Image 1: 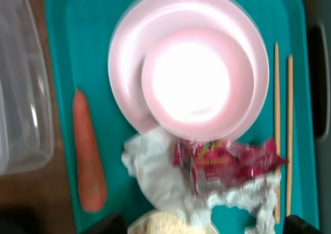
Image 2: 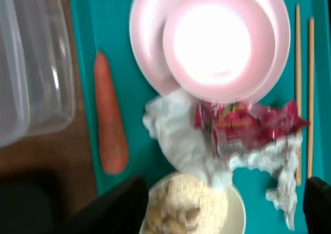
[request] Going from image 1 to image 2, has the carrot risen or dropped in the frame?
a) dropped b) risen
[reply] b)
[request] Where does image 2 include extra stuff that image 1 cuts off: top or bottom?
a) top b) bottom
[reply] b)
